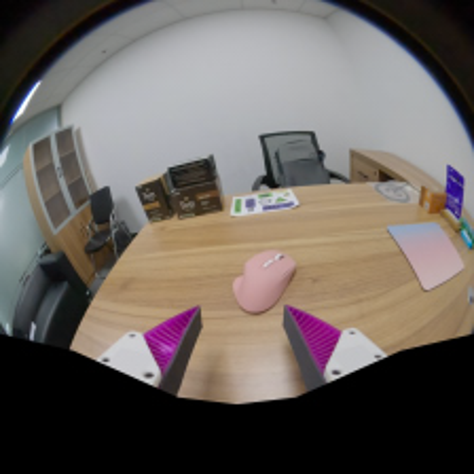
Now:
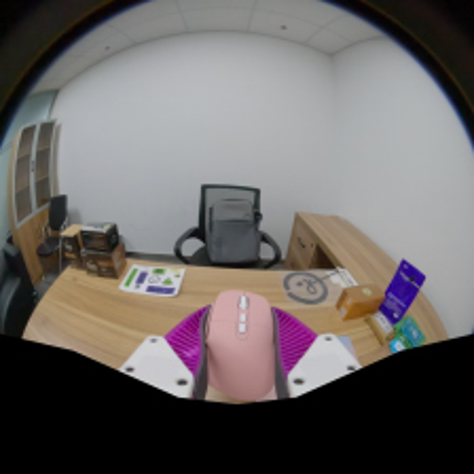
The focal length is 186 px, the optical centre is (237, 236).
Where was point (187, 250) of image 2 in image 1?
hidden
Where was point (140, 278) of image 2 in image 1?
[249, 203]
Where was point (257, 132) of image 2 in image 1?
[292, 85]
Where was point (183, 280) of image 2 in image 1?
[295, 195]
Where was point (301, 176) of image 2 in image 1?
[343, 119]
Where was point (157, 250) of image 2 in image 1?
hidden
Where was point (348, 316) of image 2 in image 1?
[430, 209]
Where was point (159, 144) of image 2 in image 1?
[201, 112]
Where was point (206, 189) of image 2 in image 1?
[264, 138]
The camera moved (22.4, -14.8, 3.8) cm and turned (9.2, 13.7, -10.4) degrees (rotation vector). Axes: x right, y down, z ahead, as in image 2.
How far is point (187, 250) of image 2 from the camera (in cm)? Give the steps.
In image 1: hidden, so can't triangulate
Depth ≈ 197.1 cm
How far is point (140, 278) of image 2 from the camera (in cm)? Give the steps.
In image 1: (249, 203)
Lens distortion: too large to triangulate
Depth ≈ 53.1 cm
